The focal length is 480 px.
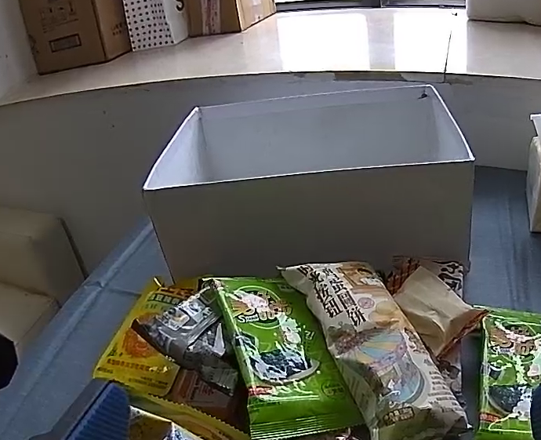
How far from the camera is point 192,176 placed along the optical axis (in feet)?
1.824

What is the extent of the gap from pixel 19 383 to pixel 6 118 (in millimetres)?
673

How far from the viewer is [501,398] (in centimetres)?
28.6

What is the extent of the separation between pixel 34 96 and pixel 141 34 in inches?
10.69

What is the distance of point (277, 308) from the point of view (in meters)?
0.366

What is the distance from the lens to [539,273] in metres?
0.413

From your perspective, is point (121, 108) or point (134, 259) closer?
point (134, 259)

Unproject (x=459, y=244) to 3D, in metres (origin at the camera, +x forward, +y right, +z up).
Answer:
(0.416, 0.171, -0.021)

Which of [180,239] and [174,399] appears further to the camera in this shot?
[180,239]

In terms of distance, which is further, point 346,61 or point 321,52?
point 321,52

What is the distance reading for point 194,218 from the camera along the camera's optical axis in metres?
0.428

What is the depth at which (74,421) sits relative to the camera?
91 mm

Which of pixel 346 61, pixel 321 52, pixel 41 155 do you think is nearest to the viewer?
pixel 346 61

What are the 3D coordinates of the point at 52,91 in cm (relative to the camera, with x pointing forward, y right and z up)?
(83.8, -42.2, 24.7)

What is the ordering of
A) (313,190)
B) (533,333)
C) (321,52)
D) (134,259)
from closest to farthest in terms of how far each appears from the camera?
(533,333) → (313,190) → (134,259) → (321,52)

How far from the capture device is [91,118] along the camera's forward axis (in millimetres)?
799

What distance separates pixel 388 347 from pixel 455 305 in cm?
8.3

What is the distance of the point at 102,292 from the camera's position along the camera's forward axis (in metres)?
0.504

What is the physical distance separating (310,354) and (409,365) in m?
0.078

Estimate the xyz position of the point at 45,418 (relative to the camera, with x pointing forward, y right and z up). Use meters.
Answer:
(0.367, -0.202, -0.169)

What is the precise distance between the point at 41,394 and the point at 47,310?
0.624 meters

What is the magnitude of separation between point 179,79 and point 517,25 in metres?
0.626

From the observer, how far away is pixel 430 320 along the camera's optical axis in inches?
13.30
